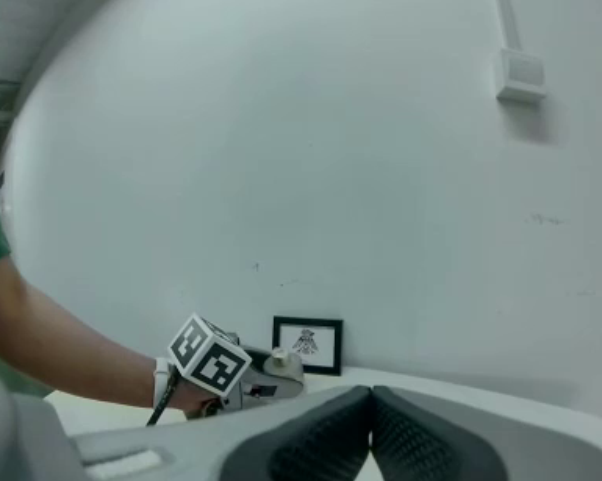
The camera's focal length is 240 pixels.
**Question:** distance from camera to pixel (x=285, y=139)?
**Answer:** 18.2 inches

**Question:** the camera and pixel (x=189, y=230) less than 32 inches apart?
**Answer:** yes

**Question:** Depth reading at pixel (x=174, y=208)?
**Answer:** 23.2 inches

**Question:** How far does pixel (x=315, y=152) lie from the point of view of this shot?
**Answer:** 17.4 inches

